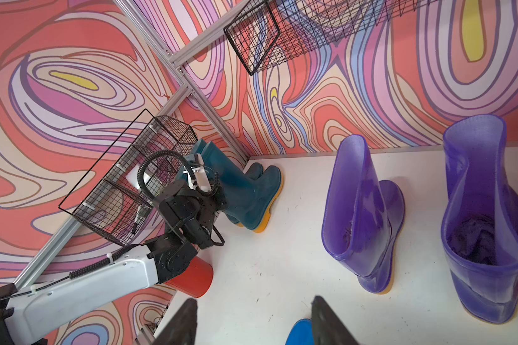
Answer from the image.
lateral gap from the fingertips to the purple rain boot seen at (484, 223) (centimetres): right: 31.5
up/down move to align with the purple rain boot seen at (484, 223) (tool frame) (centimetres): down: 8.3
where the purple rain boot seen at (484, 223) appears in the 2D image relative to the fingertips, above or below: above
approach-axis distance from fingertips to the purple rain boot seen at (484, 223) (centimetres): 18.1
